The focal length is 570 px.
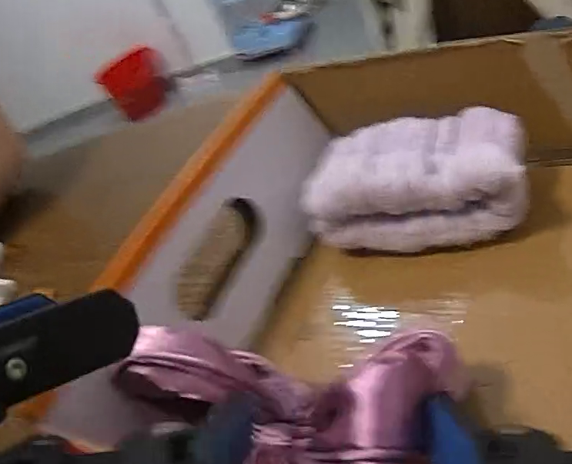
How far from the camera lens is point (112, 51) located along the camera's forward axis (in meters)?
2.865

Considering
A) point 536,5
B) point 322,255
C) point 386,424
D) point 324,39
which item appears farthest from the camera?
point 324,39

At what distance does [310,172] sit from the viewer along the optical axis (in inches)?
12.31

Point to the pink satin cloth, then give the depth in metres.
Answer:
(341, 429), 0.139 metres

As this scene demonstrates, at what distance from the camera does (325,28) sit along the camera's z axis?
2787 millimetres

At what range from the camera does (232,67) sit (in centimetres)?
277.3

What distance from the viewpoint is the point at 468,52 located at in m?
0.260

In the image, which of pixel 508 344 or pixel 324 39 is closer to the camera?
pixel 508 344

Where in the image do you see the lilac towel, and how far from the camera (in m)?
[418, 191], 0.244 m

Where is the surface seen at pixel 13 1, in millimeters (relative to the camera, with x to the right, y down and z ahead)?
(-1534, -1285, 2749)

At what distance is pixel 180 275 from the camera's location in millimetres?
245

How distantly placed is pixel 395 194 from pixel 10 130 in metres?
0.452

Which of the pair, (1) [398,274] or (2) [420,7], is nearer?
(1) [398,274]

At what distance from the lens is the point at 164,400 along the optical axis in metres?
0.185

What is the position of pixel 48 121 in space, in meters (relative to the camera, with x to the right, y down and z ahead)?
(-1.477, -0.694, 3.291)

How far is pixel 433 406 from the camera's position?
0.407 feet

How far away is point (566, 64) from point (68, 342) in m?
0.240

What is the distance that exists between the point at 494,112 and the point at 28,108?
352.8cm

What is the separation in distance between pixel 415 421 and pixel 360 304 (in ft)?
0.390
